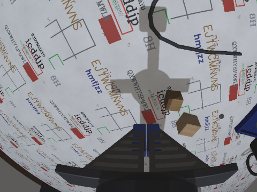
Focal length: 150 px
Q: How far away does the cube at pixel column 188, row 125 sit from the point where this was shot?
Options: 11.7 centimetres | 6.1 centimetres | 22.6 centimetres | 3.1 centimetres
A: 22.6 centimetres
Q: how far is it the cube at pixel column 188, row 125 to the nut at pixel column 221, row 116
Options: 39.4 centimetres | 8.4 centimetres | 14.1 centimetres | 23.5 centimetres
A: 8.4 centimetres
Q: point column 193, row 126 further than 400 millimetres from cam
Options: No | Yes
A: No
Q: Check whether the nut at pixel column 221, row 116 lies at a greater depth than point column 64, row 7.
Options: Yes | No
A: Yes
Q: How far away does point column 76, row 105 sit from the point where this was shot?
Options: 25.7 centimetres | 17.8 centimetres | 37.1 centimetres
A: 25.7 centimetres
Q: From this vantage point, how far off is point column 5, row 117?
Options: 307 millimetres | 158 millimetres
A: 307 millimetres
